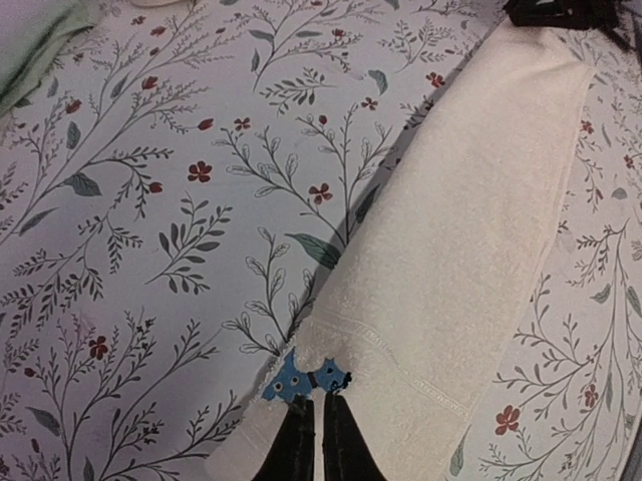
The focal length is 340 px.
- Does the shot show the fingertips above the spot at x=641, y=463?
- Yes.
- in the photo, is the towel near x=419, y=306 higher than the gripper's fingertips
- Yes.
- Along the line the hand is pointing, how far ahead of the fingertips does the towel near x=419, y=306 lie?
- 89 millimeters.
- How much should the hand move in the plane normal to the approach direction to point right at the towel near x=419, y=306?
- You'd move 58 millimeters right and 30 millimeters down.
